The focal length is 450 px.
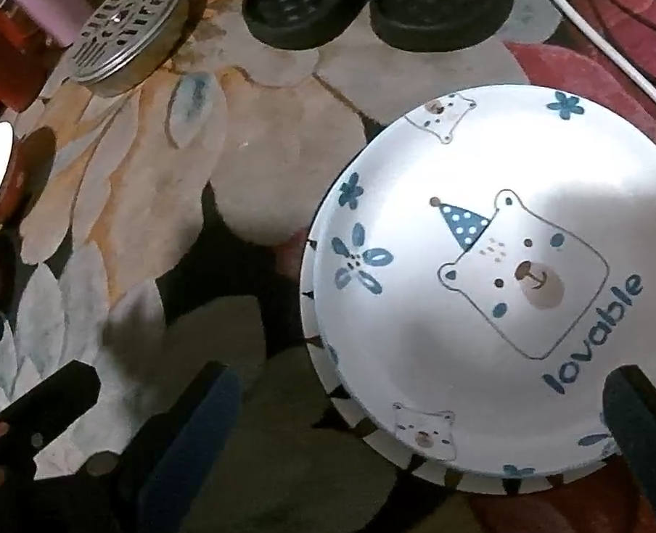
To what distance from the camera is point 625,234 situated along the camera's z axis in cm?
17.9

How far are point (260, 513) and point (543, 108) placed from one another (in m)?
0.270

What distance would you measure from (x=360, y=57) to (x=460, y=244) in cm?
16.0

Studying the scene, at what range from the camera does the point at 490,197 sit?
8.31 inches

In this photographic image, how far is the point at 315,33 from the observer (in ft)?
0.954

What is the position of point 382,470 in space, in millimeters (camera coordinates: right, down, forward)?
(25, 107, 216)

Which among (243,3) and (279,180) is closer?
(279,180)

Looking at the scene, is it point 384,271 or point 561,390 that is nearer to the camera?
point 561,390

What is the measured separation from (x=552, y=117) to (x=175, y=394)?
0.884 ft

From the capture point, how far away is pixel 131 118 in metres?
0.344

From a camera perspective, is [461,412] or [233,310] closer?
[461,412]

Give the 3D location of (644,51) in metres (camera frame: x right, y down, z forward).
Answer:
(0.213, -0.151, 0.224)

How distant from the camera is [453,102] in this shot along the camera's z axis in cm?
20.4

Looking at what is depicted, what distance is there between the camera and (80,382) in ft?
0.477

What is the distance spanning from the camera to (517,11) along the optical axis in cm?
26.0

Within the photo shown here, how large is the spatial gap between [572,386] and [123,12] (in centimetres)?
46.8

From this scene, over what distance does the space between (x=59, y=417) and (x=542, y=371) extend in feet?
0.666

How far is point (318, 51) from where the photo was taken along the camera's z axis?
299 mm

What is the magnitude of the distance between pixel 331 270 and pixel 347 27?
200 millimetres

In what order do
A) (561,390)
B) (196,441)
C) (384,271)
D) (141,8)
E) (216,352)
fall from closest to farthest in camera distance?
(196,441) → (561,390) → (384,271) → (216,352) → (141,8)

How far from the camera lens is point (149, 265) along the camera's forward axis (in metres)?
0.295

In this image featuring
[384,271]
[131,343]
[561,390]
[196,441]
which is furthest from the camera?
[131,343]

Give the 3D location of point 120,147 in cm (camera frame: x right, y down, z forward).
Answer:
(-18.0, -9.6, 33.9)
